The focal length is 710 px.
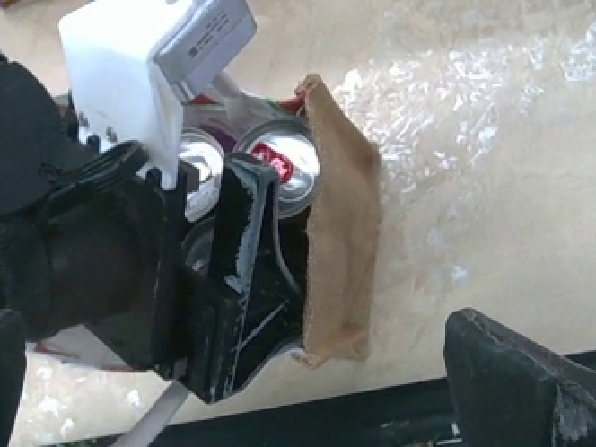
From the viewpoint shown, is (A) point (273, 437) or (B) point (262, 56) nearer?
(A) point (273, 437)

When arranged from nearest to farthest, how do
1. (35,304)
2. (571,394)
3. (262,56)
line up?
(571,394) < (35,304) < (262,56)

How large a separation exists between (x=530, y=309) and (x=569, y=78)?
14.7cm

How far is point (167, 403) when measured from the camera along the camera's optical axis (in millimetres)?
285

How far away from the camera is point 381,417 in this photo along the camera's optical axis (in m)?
0.454

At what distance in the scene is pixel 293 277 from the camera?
1.071 feet

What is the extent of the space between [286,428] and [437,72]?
0.837 feet

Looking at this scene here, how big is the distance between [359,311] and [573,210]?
5.65 inches

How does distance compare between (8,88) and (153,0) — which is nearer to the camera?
(8,88)

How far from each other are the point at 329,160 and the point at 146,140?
0.129 m

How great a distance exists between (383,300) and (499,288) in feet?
0.236

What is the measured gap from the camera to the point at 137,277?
254mm

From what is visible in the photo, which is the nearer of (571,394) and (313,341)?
(571,394)

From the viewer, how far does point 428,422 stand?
451 mm

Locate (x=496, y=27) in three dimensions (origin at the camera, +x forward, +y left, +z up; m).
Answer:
(0.473, -0.128, 0.127)

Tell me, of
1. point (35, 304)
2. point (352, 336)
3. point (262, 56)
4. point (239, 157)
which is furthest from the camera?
point (262, 56)

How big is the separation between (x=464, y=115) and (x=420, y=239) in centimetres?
8.5

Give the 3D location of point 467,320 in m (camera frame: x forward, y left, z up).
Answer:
(0.140, -0.033, -0.019)

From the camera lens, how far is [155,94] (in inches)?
9.03

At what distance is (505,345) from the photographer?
12.1cm

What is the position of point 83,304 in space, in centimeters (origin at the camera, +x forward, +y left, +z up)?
(23.3, 7.3, -2.7)

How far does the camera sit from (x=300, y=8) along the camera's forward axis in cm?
50.9

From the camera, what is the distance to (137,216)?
0.246 metres
